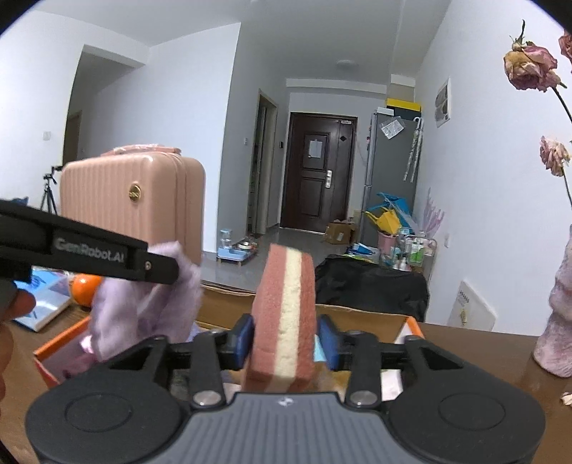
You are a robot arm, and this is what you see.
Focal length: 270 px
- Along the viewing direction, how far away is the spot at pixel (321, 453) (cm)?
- 4.0 centimeters
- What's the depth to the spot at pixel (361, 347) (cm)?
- 8.5 centimeters
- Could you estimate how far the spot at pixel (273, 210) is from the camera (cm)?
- 438.0 centimeters
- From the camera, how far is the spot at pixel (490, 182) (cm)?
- 92.3 centimeters
